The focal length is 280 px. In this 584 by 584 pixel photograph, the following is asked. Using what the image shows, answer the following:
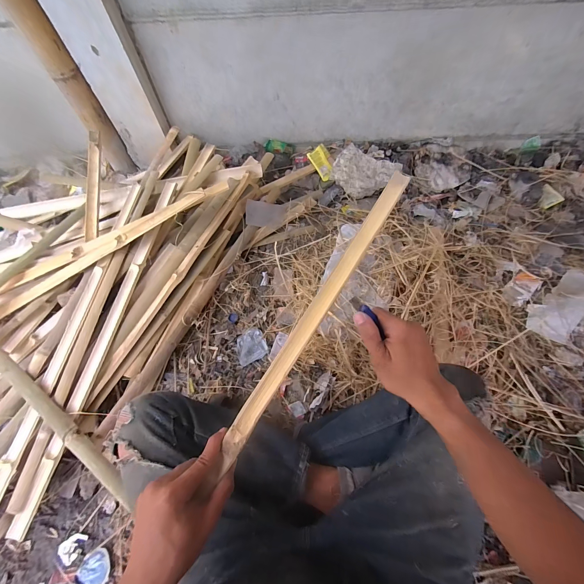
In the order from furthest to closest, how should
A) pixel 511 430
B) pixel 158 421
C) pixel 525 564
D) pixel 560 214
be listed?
1. pixel 560 214
2. pixel 511 430
3. pixel 158 421
4. pixel 525 564

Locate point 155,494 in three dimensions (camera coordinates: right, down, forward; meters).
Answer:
(-0.140, 0.207, 0.285)

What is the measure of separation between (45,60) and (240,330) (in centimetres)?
94.2

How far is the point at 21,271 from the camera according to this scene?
2.567 feet

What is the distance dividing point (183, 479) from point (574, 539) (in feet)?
1.28

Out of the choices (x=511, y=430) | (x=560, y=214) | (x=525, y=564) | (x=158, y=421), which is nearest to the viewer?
(x=525, y=564)

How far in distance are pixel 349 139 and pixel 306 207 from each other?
13.79 inches

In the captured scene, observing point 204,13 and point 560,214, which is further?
point 560,214

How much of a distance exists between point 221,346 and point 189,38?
90.4 centimetres

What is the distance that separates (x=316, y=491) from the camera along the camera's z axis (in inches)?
21.52

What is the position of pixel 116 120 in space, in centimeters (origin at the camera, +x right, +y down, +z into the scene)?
(-60.8, -59.3, 96.0)

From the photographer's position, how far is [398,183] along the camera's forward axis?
418 millimetres

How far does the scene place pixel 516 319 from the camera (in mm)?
768

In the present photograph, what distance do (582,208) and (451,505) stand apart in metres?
1.14

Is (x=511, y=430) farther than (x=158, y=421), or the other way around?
(x=511, y=430)

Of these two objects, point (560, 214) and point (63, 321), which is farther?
point (560, 214)

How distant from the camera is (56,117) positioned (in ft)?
3.61

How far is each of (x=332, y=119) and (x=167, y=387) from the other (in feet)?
3.46

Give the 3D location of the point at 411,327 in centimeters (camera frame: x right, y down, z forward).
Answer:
(14.9, 4.5, 34.8)

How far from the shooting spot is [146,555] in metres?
0.27

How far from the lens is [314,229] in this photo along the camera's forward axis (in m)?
0.94

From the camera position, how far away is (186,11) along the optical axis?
0.77m

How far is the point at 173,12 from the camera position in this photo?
76.6 centimetres
